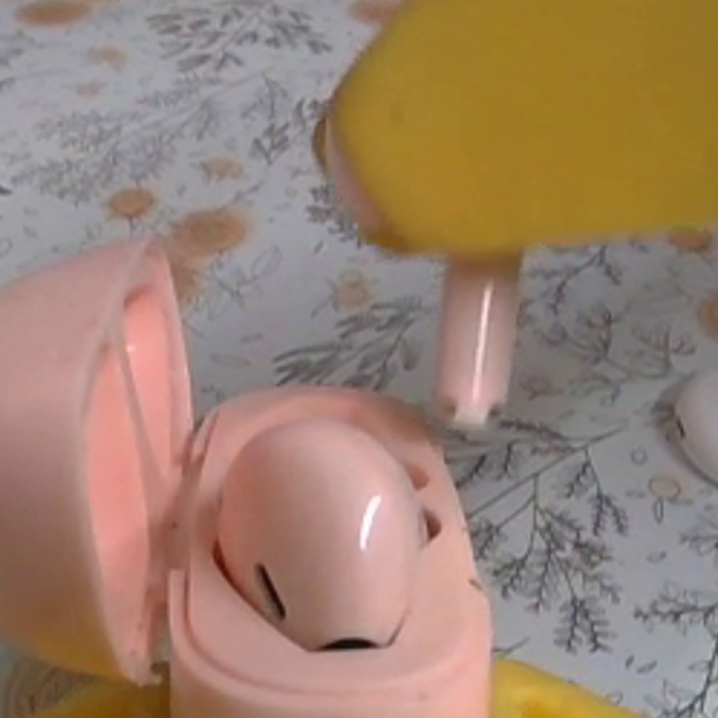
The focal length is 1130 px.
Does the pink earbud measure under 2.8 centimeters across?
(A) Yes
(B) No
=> A
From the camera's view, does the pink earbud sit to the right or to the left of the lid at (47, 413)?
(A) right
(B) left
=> A
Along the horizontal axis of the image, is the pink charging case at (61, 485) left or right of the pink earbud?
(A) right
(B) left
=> B
